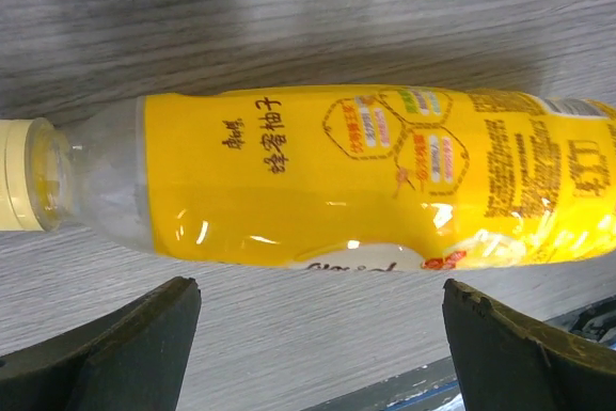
Operator: Which side of the yellow cap near [10, 209], left or right, should a spoon go if it must sit between the yellow cap near [10, 209] and the bottle near [325, 177] in the picture?
1) left 2) right
Robot: 2
Operator: Which way should the camera pan to bring the yellow cap near [10, 209] to the centre of the view, left or right?
1) right 2) left
Robot: 2
